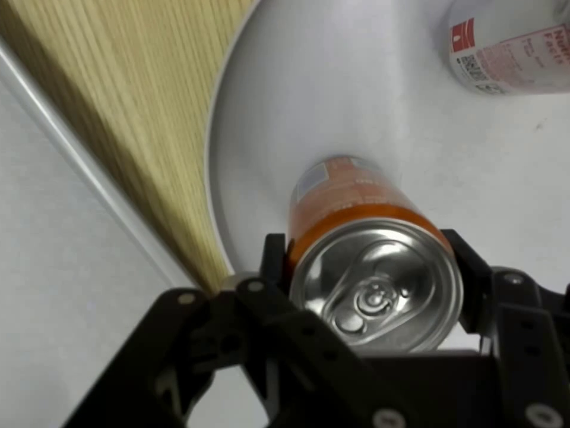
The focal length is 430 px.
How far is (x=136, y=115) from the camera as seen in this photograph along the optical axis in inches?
8.90

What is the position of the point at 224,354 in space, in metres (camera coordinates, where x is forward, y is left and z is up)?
(0.113, 0.016, -0.037)

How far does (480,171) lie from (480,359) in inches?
6.27

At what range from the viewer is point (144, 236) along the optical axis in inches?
8.89

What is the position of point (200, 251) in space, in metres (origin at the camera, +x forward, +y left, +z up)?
(0.247, 0.048, -0.021)

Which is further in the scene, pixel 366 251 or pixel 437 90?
pixel 437 90

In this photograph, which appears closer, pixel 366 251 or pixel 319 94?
pixel 366 251

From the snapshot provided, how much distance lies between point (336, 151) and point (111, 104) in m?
0.120

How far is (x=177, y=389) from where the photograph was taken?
10.0cm

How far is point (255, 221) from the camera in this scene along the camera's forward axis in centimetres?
23.5

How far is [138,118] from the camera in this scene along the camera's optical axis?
8.92 inches

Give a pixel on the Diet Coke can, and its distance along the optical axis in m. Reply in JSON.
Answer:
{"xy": [544, 57], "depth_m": 0.139}

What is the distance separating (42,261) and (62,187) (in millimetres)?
47

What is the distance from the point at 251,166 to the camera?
227 millimetres

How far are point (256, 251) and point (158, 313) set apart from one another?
0.130 meters

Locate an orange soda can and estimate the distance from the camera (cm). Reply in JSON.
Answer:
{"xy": [354, 194], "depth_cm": 15.5}

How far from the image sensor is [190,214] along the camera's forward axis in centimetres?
24.1

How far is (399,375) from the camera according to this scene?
0.089 metres

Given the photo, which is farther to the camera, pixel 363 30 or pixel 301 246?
pixel 363 30
